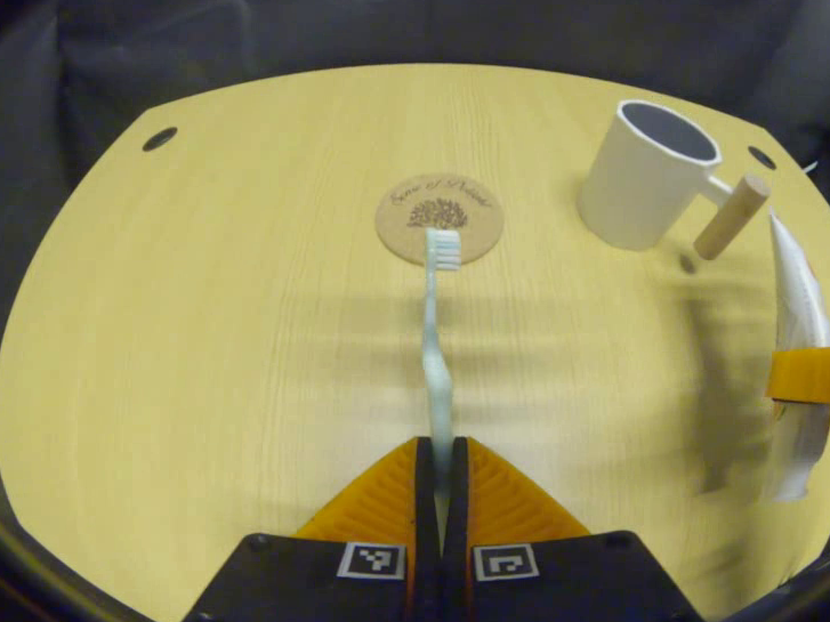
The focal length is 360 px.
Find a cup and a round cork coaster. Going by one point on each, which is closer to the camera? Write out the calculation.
Cup: at (643, 176), depth ≈ 18.9 cm
Round cork coaster: at (440, 217), depth ≈ 24.6 cm
Compare the depths: 18.9 < 24.6
Closer: cup
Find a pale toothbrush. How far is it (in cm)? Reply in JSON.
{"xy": [438, 395], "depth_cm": 13.3}
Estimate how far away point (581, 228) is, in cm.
25.1
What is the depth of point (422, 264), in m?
0.227
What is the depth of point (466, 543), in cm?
6.9
